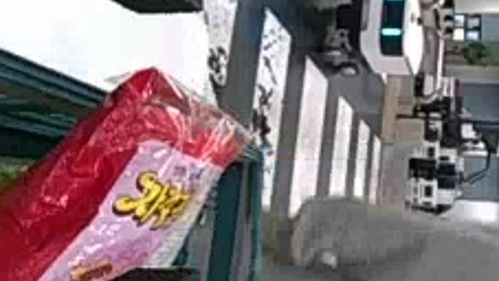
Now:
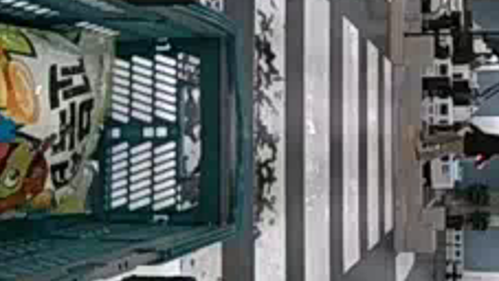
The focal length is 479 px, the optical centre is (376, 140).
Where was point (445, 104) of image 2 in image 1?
[429, 186]
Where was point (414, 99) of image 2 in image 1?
[400, 179]
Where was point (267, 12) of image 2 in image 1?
[267, 86]
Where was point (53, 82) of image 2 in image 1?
hidden
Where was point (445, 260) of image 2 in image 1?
out of view
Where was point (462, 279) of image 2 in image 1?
out of view
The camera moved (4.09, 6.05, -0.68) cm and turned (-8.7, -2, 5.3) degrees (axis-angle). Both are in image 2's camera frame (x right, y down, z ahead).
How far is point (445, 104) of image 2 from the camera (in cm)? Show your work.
Match in image 1: (429, 186)
Lens distortion: small
Without the rotation = (429, 186) rotated by (8.7, 2, -5.3) degrees = (447, 107)
Parallax in y = 107 - 104 = 3 px, too small to triangulate
Depth by eye ≈ 904.1 cm
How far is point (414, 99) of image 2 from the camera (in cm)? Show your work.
Match in image 1: (400, 179)
Lens distortion: small
Without the rotation = (400, 179) rotated by (8.7, 2, -5.3) degrees = (417, 103)
Parallax in y = 103 - 99 = 4 px, too small to triangulate
Depth by eye ≈ 745.8 cm
